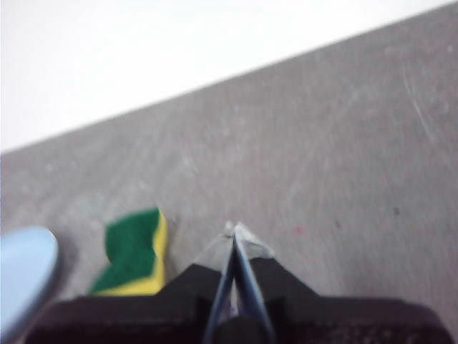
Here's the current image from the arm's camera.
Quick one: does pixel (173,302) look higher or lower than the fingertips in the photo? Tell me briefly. Pixel (173,302) is lower in the photo.
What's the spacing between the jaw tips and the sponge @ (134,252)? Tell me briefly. The fingertips are 9.0 in from the sponge @ (134,252).
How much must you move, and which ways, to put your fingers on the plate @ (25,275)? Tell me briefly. Approximately 10.2 in left, 7.7 in down and 8.4 in forward.
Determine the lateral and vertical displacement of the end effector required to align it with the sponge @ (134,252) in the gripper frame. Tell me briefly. Shift 4.0 in left and 4.9 in down.
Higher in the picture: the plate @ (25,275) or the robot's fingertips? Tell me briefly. The robot's fingertips are higher in the picture.
